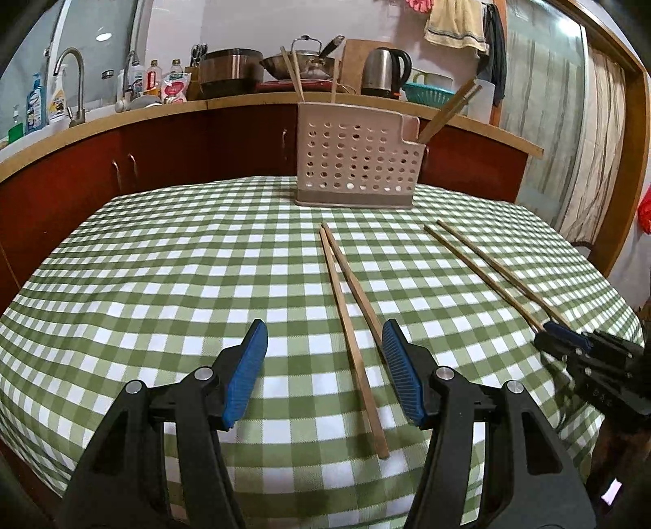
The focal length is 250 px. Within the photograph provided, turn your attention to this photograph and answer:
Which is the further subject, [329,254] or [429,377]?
[329,254]

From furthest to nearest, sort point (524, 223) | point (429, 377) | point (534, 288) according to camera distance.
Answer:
point (524, 223)
point (534, 288)
point (429, 377)

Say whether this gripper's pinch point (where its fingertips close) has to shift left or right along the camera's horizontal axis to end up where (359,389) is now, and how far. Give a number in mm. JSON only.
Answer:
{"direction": "right", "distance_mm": 19}

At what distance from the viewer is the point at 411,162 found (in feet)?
1.06

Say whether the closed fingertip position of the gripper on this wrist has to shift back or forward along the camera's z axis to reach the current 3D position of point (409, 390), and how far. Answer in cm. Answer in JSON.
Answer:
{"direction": "back", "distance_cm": 5.5}

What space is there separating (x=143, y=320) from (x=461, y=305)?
26.3 centimetres

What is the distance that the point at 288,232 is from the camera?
10.94 inches

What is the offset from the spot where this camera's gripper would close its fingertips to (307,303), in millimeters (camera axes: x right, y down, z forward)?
(-14, -4, 58)

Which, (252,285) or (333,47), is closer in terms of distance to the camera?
(252,285)

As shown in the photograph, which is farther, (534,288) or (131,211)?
(131,211)

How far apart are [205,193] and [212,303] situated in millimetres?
270

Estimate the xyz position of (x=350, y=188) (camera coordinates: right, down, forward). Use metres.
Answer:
(0.034, -0.103, 0.334)

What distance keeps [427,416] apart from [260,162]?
33.13 inches

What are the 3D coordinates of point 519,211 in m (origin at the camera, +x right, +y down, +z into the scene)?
(0.475, -0.127, 0.471)

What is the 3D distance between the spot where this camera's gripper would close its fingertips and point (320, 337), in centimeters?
3.5

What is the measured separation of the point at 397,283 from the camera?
0.22 metres

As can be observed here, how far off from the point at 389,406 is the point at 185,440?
11.3cm

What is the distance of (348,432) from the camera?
11.0cm

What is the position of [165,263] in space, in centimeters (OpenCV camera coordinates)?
(-16.0, 0.1, 21.4)

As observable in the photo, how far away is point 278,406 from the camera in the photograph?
0.12 metres

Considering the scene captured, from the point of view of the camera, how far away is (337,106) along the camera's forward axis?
0.26 metres

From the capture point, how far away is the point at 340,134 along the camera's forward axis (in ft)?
0.95

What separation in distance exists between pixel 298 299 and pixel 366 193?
0.21 meters

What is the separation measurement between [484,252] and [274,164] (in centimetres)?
68.3

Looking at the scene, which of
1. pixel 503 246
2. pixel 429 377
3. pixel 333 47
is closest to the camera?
pixel 429 377

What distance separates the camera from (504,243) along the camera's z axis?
309 mm

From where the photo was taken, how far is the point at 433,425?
0.202ft
